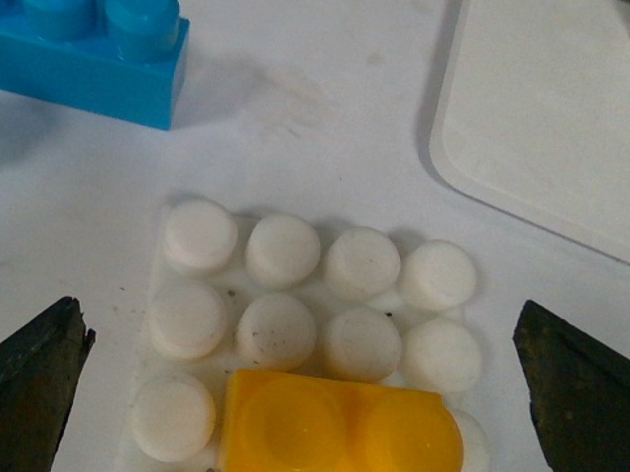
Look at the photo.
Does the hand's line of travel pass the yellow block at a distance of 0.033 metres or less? No.
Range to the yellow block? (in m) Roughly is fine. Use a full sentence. In this image, the depth of the yellow block is roughly 0.14 metres.
